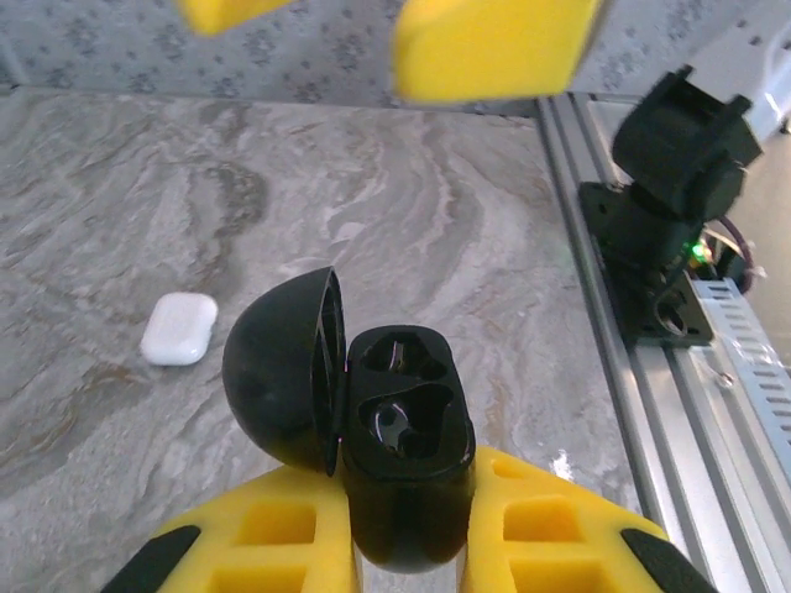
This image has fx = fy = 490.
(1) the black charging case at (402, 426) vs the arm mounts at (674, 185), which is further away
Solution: It would be the arm mounts.
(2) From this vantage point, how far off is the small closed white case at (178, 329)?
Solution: 13.3 inches.
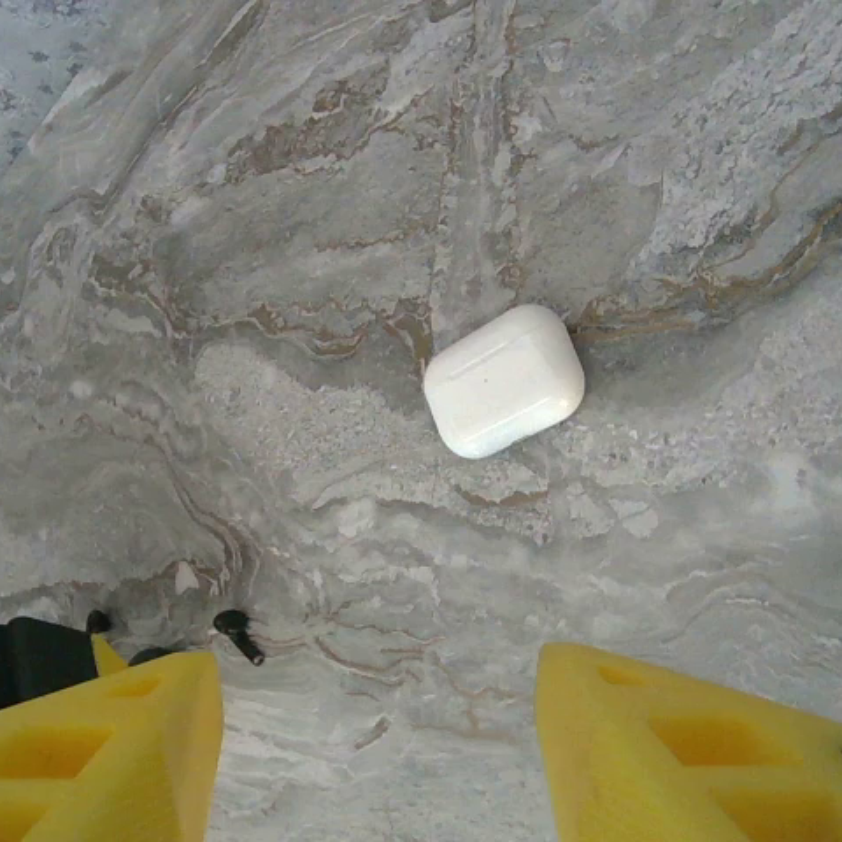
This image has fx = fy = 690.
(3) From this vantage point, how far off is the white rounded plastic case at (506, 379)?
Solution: 9.5 inches.
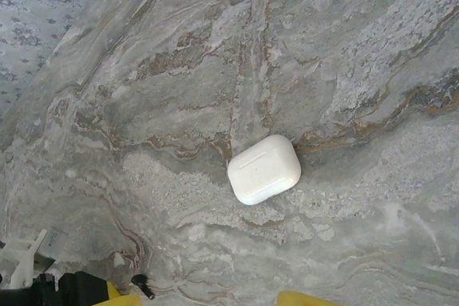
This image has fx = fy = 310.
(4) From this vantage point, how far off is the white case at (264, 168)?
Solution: 9.5 inches.
